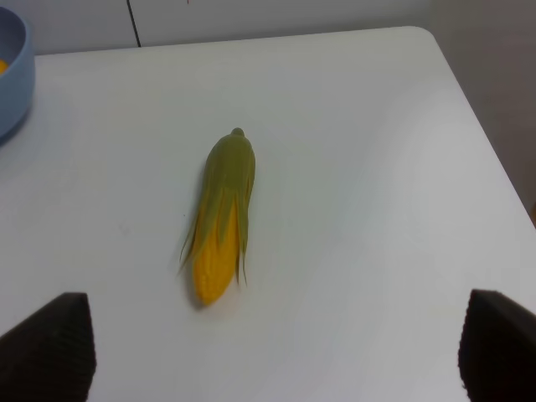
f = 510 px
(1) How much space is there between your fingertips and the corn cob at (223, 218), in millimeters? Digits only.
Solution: 328
